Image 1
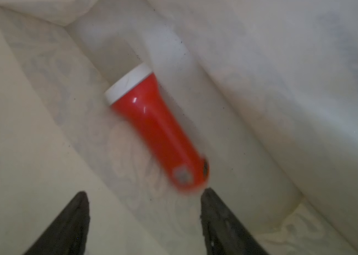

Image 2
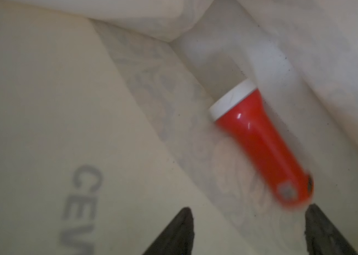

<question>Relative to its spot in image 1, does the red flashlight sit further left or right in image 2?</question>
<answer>right</answer>
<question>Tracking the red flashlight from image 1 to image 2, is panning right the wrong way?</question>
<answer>no</answer>
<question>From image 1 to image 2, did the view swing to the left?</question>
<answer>yes</answer>
